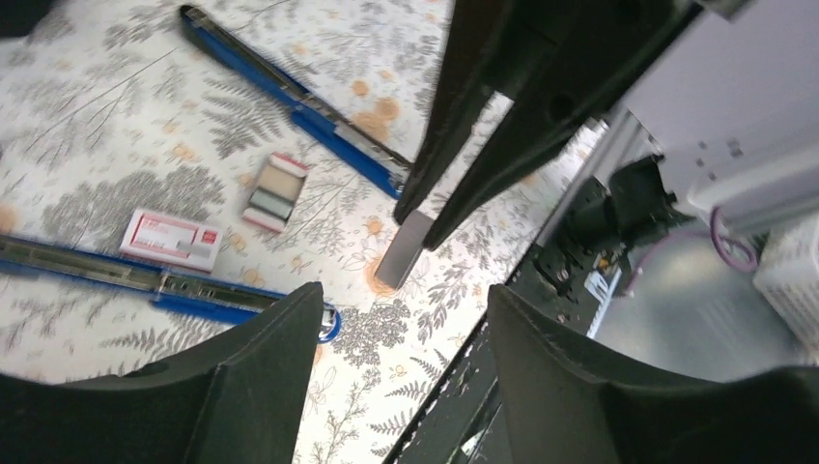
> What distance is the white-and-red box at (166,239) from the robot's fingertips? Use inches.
10.6
